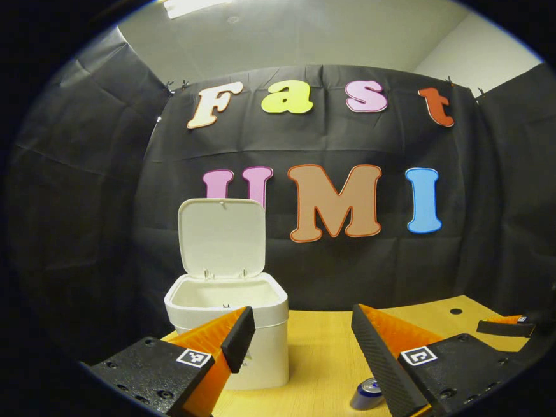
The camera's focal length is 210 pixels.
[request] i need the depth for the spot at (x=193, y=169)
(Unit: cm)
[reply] 81.7 cm
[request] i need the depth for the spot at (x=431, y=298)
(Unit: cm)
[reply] 57.0 cm
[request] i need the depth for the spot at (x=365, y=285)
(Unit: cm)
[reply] 65.3 cm
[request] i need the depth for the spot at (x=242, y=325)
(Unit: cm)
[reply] 11.4 cm
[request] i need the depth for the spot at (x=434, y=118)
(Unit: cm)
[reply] 58.8 cm
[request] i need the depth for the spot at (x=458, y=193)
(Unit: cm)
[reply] 55.3 cm
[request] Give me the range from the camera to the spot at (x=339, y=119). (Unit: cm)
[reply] 70.4 cm
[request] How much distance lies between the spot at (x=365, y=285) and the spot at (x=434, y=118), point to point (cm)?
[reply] 85.3 cm
